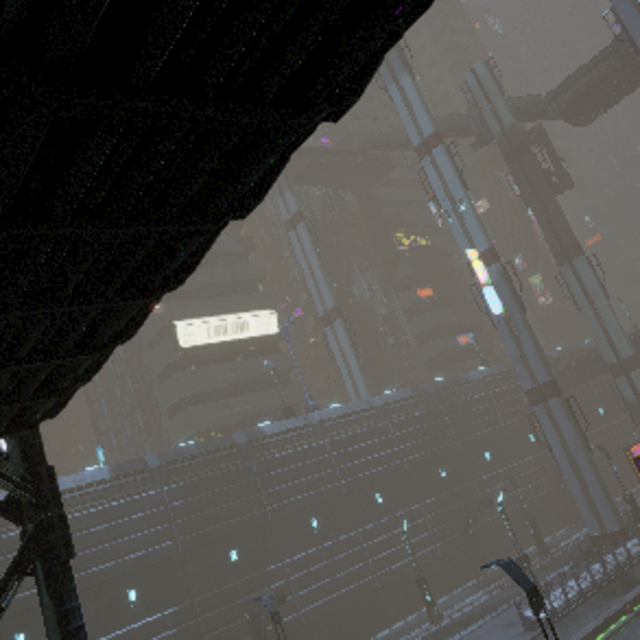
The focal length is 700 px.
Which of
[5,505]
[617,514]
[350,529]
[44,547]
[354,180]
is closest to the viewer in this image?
[44,547]

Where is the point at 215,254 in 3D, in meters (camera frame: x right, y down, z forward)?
(-9.64, -6.22, 64.00)

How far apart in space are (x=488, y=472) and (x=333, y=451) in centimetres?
1503

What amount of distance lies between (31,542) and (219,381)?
48.9m

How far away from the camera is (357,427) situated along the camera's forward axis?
4977 cm

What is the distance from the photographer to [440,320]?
74.3m

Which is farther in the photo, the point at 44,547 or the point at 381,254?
the point at 381,254

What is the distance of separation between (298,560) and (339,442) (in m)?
8.44

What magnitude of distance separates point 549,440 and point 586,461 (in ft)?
8.15

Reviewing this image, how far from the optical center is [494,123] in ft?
182

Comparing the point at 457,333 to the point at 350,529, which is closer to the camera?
the point at 350,529

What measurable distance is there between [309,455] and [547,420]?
15.0m

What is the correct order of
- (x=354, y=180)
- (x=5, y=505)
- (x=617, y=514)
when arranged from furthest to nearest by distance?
(x=354, y=180)
(x=617, y=514)
(x=5, y=505)

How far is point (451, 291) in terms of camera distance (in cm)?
7738

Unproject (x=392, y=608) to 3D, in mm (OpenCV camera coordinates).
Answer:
(4521, 17893, 45072)

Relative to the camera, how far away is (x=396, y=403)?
5309 centimetres

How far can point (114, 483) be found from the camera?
1514 inches

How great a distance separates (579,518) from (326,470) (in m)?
25.5

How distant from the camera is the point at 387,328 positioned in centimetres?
7128

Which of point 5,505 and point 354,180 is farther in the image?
point 354,180

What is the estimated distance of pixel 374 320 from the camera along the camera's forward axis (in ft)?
232

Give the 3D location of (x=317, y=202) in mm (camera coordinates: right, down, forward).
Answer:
(-224, -12970, 74885)

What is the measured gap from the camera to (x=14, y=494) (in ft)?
32.1
